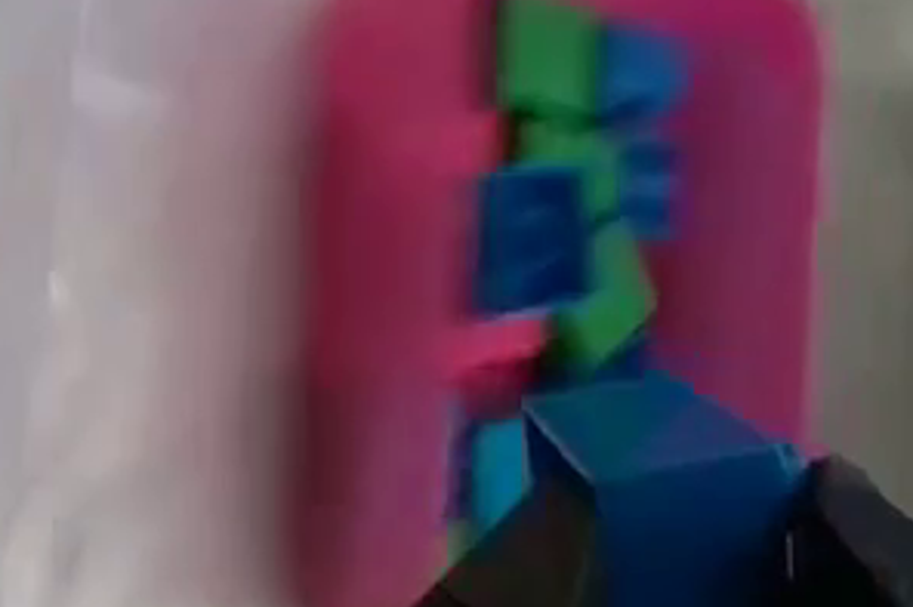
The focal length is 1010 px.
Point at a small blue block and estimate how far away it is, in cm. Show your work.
Location: (528, 275)
Edges: (530, 167), (530, 312)
Size in pixels = 312 - 167 = 145 px
Actual size: about 3.2 cm
Depth = focal length * actual size / size in pixels = 1010 * 3.2 / 145 = 22.3 cm
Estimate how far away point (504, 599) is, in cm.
7.0
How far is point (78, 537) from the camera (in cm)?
20.7
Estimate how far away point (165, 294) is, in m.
0.217
